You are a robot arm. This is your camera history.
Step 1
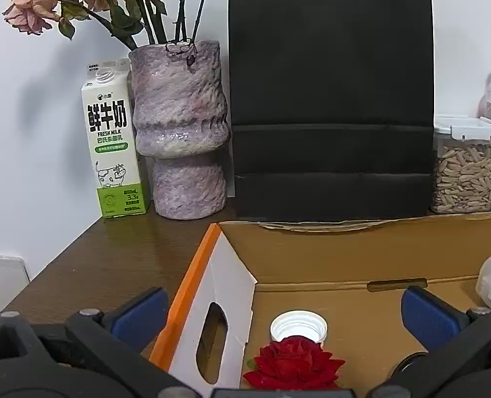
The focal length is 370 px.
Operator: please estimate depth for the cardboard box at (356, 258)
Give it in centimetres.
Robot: 31.0
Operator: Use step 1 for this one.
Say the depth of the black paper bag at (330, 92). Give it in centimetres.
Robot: 41.9
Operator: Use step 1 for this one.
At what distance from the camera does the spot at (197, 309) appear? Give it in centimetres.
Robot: 22.1
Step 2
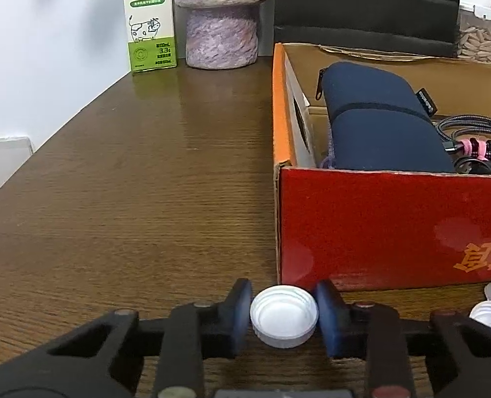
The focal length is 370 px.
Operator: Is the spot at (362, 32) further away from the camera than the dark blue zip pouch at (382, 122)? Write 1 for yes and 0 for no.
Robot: 1
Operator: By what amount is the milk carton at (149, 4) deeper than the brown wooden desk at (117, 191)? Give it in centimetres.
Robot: 21.0
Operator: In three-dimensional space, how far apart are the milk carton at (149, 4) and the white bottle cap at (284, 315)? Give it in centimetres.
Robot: 49.7
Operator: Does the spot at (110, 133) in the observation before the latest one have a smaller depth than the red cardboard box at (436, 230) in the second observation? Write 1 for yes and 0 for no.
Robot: 0
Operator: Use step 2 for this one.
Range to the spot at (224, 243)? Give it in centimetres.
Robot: 20.7
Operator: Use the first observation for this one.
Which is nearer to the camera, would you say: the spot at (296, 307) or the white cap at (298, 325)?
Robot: white cap at (298, 325)
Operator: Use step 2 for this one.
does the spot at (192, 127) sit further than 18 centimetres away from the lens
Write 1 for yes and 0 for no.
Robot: 1
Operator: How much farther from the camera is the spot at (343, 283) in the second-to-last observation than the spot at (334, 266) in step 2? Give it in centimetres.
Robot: 16.2
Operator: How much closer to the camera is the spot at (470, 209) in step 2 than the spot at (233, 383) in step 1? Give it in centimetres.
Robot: 8.1
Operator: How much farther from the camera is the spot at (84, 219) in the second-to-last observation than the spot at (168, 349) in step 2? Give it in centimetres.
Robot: 60.6
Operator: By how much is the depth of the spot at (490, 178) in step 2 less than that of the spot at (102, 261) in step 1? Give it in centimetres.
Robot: 29.3
